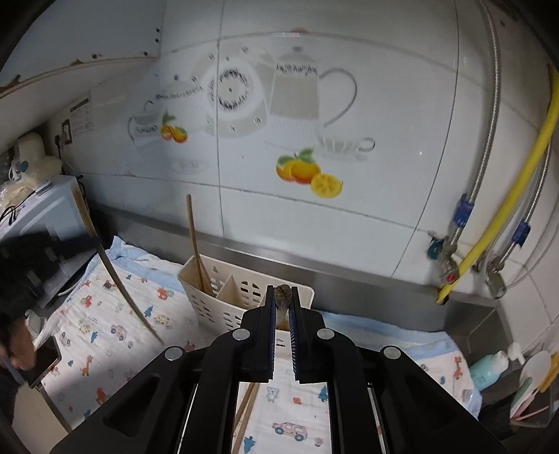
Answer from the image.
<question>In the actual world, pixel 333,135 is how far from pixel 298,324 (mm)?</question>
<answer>My estimate is 249 mm.</answer>
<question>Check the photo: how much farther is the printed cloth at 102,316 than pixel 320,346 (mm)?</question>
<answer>Approximately 263 mm.</answer>
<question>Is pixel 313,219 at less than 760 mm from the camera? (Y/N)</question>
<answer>Y</answer>
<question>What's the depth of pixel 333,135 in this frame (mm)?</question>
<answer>I'd say 264 mm.</answer>
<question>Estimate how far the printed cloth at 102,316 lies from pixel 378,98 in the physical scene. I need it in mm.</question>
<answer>I get 644 mm.</answer>
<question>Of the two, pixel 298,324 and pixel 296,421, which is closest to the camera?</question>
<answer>Pixel 298,324.</answer>
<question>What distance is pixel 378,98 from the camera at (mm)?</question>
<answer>218 mm or so.</answer>
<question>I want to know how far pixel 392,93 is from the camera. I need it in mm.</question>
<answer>The camera is 207 mm from pixel 392,93.</answer>
